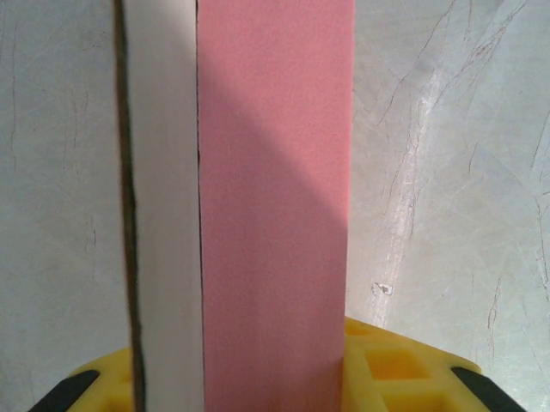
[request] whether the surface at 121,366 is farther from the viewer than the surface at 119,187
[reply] No.
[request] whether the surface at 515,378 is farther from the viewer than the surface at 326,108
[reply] Yes.
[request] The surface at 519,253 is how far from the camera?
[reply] 0.203 m.
